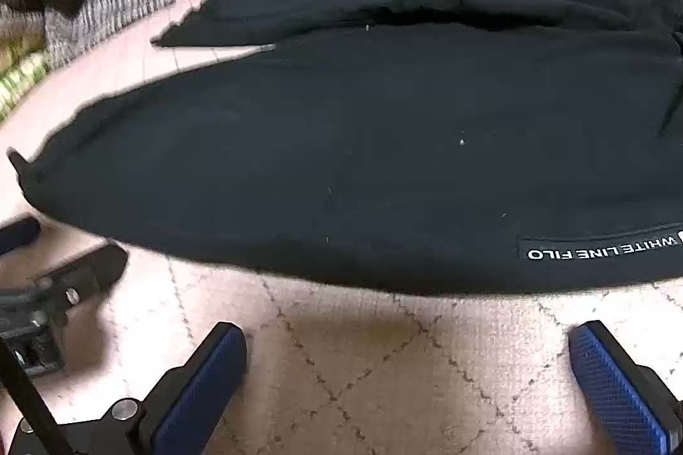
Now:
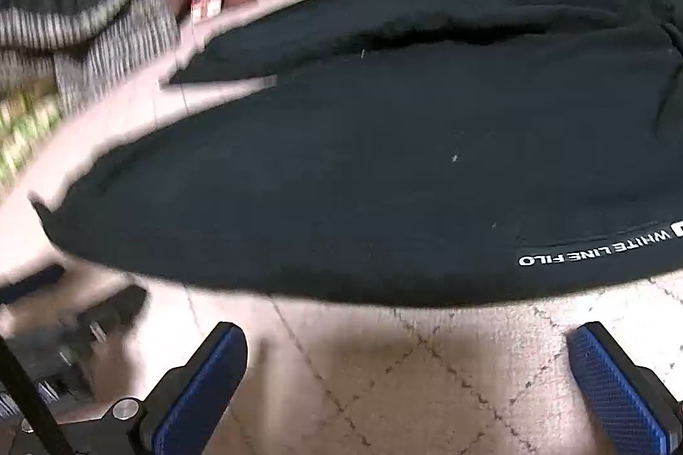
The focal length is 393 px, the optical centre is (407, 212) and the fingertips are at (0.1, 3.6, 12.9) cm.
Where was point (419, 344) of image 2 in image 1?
[419, 332]
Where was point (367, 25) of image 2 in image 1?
[372, 0]
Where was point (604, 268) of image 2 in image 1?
[610, 269]
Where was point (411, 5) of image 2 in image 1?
out of view
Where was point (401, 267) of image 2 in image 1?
[401, 253]
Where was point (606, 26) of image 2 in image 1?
[615, 27]
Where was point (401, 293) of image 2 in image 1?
[400, 278]
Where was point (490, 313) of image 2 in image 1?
[494, 305]
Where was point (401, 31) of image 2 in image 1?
[410, 8]
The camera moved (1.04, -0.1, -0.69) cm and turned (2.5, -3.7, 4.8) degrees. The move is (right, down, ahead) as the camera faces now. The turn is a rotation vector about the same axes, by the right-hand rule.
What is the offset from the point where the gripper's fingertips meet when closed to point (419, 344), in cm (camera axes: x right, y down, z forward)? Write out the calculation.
In image 1: (419, 332)
Lens distortion: small
Without the rotation = (419, 332) rotated by (-2.5, 3.7, -4.8) degrees = (456, 349)
Shift in x = 456 − 419 = 37 px
Pixels from centre = 456 − 407 = 49 px
Depth = (focal length × move right − pixels from centre × move ahead) ÷ shift = (393 × 1.04 − 49 × (-0.69)) ÷ 37 = (408.72 − (-33.81)) ÷ 37 = 442.53 ÷ 37 = 12.0 cm
Right of the camera ≈ 0.4 cm
Down from the camera ≈ 4.2 cm
Offset = (right, down, depth) − fingertips = (0.4, 4.2, 12.0) − (0.1, 3.6, 12.9) = (0.3, 0.6, -0.9) cm
Between the fingers? yes
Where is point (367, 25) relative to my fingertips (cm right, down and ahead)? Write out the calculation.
In image 1: (372, 0)
Lens distortion: large, but it mostly cancels out here
Without the rotation = (372, 0) rotated by (-2.5, 3.7, -4.8) degrees = (382, 25)
Shift in x = 382 − 367 = 15 px
Pixels from centre = 382 − 407 = -25 px
Depth = (focal length × move right − pixels from centre × move ahead) ÷ shift = (393 × 1.04 − (-25) × (-0.69)) ÷ 15 = (408.72 − 17.25) ÷ 15 = 391.47 ÷ 15 = 26.1 cm
Right of the camera ≈ -2.9 cm
Down from the camera ≈ -13.6 cm
Offset = (right, down, depth) − fingertips = (-2.9, -13.6, 26.1) − (0.1, 3.6, 12.9) = (-3.0, -17.2, 13.2) cm
Between the fingers? no
